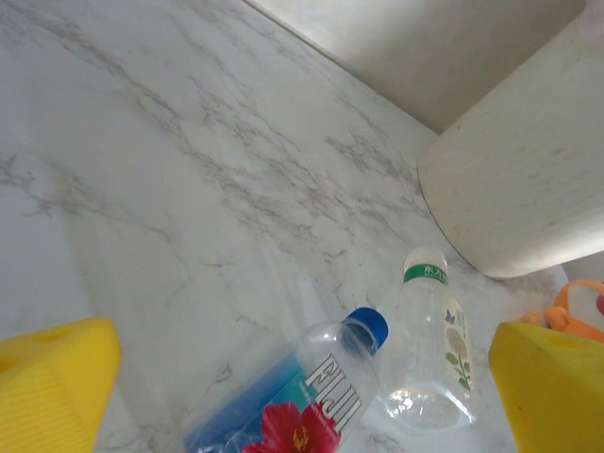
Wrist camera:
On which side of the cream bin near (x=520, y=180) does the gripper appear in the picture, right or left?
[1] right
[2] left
2
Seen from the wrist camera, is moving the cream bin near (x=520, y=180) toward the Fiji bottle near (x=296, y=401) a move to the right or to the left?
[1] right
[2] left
2
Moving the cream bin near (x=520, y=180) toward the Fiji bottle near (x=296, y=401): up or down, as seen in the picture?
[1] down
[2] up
1
